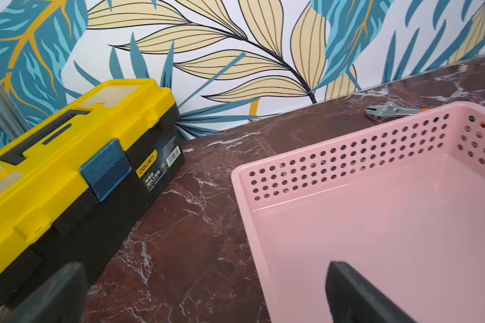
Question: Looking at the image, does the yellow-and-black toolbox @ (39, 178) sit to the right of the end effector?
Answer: No

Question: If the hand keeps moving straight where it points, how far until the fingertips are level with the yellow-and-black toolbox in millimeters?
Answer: 174

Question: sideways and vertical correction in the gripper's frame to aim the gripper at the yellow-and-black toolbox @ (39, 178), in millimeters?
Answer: left: 190 and down: 92

